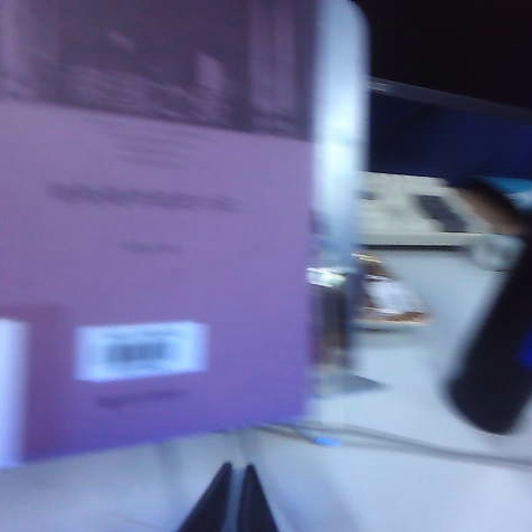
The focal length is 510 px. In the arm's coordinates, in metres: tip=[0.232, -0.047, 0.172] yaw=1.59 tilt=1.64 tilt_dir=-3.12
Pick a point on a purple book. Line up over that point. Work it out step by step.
Purple book: at (117, 151)
Going straight down, the gripper lands: below the picture
Gap right in the picture ≈ -0.056 m
Gap up in the picture ≈ 0.105 m
Picture right, in the arm's axes = (cos(yaw), sin(yaw)) = (cos(1.59), sin(1.59)) = (-0.019, 1.000)
Picture up, in the arm's axes = (-sin(yaw), cos(yaw)) = (-1.000, -0.019)
Move = gap right × picture right + gap up × picture up = -0.056 × (-0.019, 1.000) + 0.105 × (-1.000, -0.019) = (-0.104, -0.058) m
Target = tip + move = (0.232, -0.047) + (-0.104, -0.058) = (0.128, -0.105) m
Length of the move = √((-0.104)² + (-0.058)²) = 0.119 m
Lined up before moving (within 0.02 m)? 0.119 ≥ 0.02, so no
